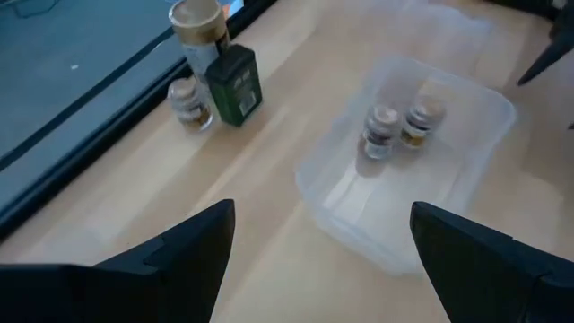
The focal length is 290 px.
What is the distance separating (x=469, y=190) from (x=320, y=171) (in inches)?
6.49

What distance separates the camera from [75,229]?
1.035ft

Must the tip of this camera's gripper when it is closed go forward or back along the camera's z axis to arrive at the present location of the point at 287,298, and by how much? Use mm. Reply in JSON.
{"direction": "forward", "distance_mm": 163}

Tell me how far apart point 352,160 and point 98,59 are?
1.925m

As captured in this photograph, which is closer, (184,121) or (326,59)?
(184,121)

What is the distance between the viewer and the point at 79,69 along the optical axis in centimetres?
167.4

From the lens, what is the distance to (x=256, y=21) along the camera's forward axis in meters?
0.480

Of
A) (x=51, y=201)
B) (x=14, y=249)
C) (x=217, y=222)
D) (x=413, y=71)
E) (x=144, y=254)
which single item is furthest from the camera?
(x=413, y=71)

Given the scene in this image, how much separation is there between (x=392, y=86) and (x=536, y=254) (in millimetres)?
366

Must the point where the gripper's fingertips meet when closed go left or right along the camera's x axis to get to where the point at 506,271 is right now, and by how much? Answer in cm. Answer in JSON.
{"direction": "right", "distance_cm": 3.7}

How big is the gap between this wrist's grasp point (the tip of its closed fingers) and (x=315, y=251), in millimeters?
196

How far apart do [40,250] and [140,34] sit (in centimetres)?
187.8

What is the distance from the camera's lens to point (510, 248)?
0.068 meters

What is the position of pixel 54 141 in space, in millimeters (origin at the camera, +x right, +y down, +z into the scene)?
(-1158, -114, 1413)

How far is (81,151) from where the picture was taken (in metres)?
0.346

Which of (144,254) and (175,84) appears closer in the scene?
(144,254)

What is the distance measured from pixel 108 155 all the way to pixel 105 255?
4.98 inches

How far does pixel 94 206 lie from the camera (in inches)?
12.88

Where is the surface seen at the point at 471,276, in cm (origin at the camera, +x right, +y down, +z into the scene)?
(4.7, 2.9, 7.4)

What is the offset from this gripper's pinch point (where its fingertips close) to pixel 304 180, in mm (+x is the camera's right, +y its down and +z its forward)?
(7, 0, 223)

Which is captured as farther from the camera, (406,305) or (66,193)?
(66,193)

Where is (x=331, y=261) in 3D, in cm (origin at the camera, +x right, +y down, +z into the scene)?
(4.1, 9.6, 28.7)

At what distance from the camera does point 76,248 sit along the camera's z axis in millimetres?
305

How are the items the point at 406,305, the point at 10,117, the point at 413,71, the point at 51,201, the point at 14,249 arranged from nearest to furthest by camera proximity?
the point at 406,305
the point at 14,249
the point at 51,201
the point at 413,71
the point at 10,117

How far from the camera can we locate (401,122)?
35.3cm

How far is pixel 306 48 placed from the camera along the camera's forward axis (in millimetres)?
442

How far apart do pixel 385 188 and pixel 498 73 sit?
253mm
